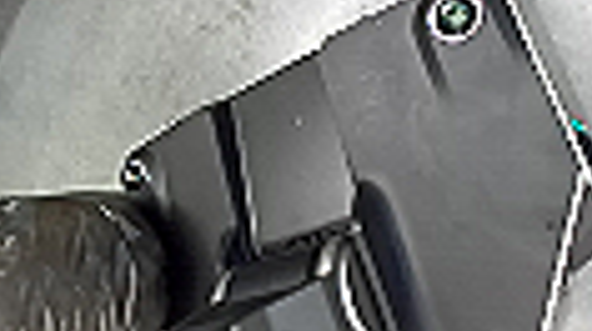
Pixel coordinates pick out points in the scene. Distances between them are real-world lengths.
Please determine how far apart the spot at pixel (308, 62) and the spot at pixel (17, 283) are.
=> 438 millimeters
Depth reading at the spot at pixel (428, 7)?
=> 486 millimeters
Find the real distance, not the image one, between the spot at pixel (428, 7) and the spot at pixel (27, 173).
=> 1382 millimeters
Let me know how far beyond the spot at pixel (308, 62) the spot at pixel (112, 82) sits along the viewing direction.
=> 564 millimeters
